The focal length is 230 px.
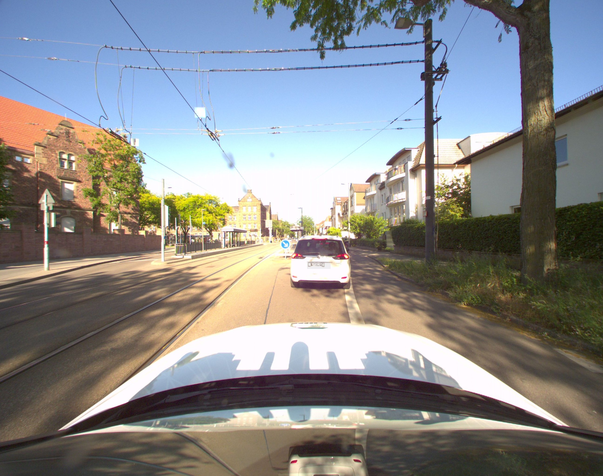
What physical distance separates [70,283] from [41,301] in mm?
2973

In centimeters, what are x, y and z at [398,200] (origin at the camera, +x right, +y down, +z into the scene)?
(1082, -419, 2639)

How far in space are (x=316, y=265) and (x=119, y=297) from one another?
544cm

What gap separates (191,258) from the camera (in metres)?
17.7

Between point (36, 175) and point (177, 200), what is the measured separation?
2812cm

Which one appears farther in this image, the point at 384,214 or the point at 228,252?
the point at 384,214

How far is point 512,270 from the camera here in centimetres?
507

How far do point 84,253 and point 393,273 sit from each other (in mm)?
25663

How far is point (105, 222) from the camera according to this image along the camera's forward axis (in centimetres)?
3461

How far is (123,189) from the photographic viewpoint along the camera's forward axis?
100 ft

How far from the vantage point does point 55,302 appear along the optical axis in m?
5.84

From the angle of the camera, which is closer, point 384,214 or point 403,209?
point 403,209

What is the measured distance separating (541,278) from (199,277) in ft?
33.2

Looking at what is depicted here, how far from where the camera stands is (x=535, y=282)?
15.0 feet

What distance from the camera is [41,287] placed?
7.76 metres

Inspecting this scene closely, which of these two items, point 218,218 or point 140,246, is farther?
point 218,218

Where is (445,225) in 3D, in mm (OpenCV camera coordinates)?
(7667, -610, 12340)

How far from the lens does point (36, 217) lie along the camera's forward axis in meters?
28.5

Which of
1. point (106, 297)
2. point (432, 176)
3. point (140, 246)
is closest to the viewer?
point (106, 297)

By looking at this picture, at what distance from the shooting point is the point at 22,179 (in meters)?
27.6

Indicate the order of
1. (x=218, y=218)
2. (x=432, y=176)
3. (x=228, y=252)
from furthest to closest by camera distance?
(x=218, y=218), (x=228, y=252), (x=432, y=176)

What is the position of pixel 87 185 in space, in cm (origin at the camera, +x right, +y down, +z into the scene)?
(-3132, -730, 3242)

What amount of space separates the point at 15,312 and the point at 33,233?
54.2 ft
